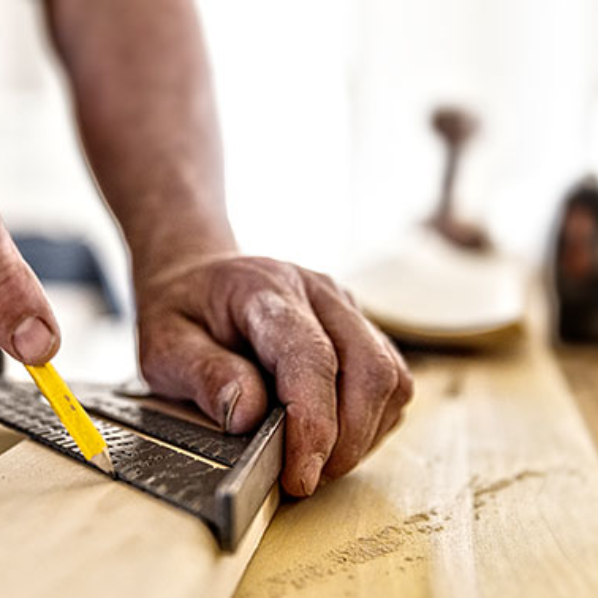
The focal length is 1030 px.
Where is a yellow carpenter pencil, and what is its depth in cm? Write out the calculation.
Position in the image: (71, 415)
Endpoints: (37, 366), (113, 473)
Size in pixels = sqrt((113 - 37)^2 + (473 - 366)^2) = 131 px
Real size ≈ 4.9 cm
Depth = focal length * real size / size in pixels = 1030 * 4.9 / 131 = 38.5 cm
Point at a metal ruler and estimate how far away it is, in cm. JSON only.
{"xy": [144, 446], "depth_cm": 40.7}
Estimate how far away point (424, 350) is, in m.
0.733
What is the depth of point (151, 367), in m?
0.477
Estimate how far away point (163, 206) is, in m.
0.551
